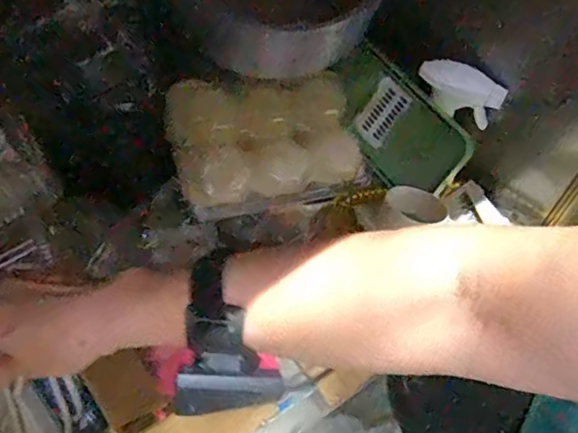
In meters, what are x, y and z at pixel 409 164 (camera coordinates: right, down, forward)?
(0.139, -0.060, 0.612)

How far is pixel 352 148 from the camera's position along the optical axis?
606 millimetres

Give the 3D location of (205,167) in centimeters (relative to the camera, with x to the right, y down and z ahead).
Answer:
(-9.3, -5.4, 58.3)

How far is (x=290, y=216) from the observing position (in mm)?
600

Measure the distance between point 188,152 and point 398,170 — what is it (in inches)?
9.59

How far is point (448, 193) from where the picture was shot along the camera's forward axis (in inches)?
25.83

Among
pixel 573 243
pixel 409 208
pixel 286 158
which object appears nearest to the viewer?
pixel 573 243

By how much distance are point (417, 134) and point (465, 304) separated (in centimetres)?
35.3

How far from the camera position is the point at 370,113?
64.8 cm

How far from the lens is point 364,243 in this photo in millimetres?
301

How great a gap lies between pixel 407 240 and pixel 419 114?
324 mm

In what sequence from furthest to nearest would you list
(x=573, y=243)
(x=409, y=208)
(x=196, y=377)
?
(x=409, y=208), (x=196, y=377), (x=573, y=243)

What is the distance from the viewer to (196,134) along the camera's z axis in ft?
1.940

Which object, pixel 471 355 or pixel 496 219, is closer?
pixel 471 355

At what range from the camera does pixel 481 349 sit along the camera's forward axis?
0.273m

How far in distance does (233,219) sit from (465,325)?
14.01 inches

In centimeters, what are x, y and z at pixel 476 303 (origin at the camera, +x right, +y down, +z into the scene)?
(9.5, 4.5, 27.1)

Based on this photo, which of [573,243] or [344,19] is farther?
[344,19]

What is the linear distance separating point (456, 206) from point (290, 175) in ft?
0.688

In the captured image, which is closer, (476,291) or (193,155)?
(476,291)

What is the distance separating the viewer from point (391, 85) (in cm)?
62.3

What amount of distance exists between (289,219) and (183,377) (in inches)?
11.50

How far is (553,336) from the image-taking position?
25.0 cm
